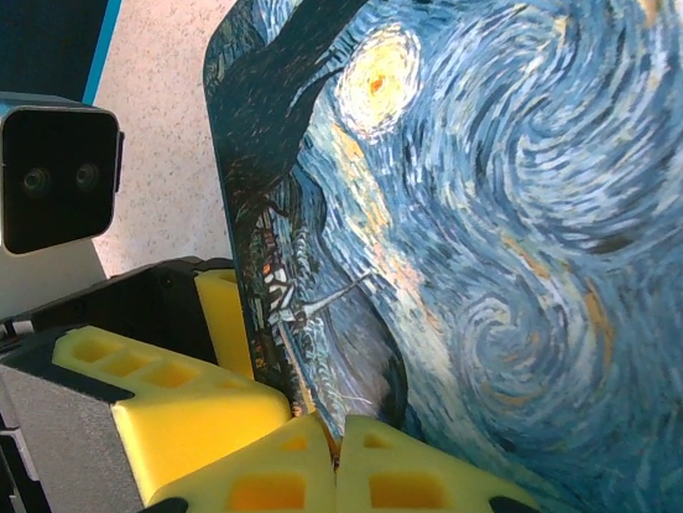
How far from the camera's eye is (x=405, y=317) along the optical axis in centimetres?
9.4

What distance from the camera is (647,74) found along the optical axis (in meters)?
0.07

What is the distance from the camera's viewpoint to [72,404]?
0.10m

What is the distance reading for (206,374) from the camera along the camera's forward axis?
114 mm

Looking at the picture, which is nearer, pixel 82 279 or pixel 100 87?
pixel 82 279

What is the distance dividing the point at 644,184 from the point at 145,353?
0.11 metres

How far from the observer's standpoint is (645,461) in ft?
0.21

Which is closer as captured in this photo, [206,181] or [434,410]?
[434,410]

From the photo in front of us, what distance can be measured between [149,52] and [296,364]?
37.3 centimetres

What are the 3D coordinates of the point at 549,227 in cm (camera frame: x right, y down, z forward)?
(3.3, -0.5, 7.6)

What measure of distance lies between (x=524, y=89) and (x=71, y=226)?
133mm

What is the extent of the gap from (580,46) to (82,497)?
13.4cm

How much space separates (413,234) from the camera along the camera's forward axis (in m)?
0.10

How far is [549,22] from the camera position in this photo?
0.08 metres

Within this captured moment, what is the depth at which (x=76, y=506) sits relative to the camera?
109 millimetres

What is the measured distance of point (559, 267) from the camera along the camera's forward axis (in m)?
0.07

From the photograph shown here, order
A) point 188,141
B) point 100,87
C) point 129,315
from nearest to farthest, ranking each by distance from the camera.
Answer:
point 129,315, point 188,141, point 100,87

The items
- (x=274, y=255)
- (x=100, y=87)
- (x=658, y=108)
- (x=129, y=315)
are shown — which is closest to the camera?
(x=658, y=108)

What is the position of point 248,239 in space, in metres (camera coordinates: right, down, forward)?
(-0.025, -0.004, 0.130)

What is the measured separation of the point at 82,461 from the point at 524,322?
98 mm

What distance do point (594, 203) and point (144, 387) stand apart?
3.76 inches

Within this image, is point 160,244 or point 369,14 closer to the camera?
point 369,14

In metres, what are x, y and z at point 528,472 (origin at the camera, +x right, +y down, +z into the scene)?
(0.029, 0.034, 0.075)
